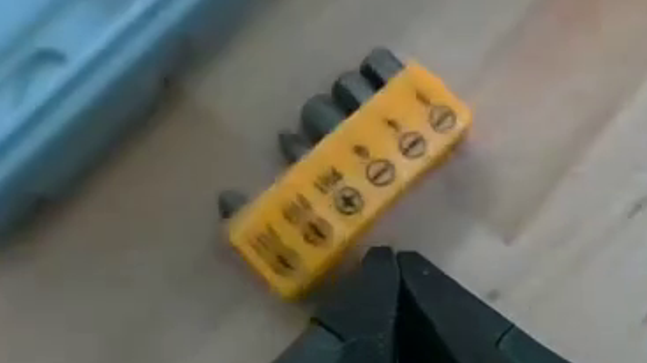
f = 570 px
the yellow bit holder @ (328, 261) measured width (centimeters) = 1.7
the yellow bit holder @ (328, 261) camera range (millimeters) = 103
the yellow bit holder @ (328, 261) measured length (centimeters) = 5.0
